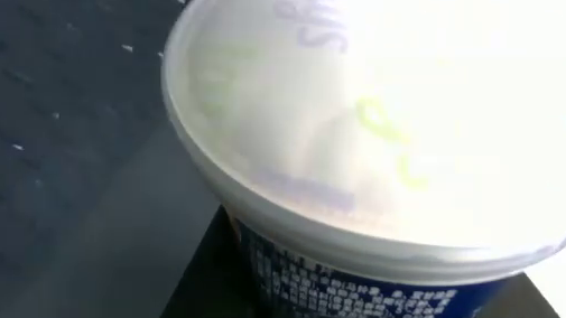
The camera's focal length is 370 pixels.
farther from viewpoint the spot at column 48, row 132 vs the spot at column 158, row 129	the spot at column 158, row 129
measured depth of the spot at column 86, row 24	0.265 meters
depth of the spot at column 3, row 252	0.251 meters
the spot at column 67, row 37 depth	0.255 meters
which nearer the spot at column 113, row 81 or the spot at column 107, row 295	the spot at column 107, row 295
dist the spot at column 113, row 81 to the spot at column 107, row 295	0.162 meters
